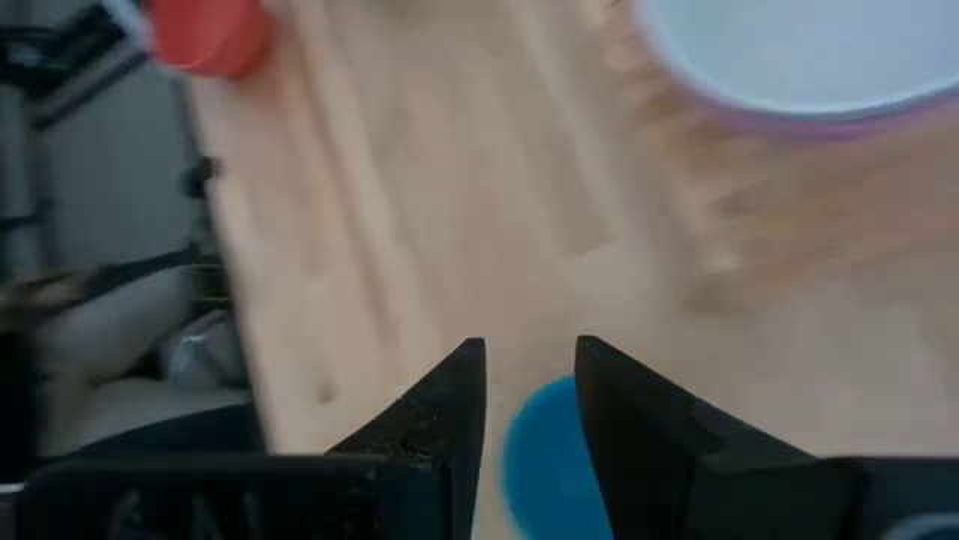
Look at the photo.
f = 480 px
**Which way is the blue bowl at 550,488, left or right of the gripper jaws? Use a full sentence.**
With respect to the fingers, the blue bowl at 550,488 is located on the right.

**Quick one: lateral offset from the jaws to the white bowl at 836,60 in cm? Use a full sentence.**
The lateral move that lines the hand up with the white bowl at 836,60 is 12.8 centimetres to the right.

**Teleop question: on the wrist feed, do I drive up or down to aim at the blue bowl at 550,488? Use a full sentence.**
In the wrist camera image, pointing straight at the blue bowl at 550,488 requires the gripper to move down.

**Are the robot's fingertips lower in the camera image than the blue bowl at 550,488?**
No.

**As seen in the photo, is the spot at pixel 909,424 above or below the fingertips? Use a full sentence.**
In the photo, the spot at pixel 909,424 is below the fingertips.

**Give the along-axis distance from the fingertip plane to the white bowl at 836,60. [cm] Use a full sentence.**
Only counting the approach direction, the white bowl at 836,60 is forward of the fingertip plane by 10.7 centimetres.

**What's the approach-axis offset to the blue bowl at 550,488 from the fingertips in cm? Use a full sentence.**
Measured along the approach axis, the fingertips are short of the blue bowl at 550,488 by 20.8 centimetres.

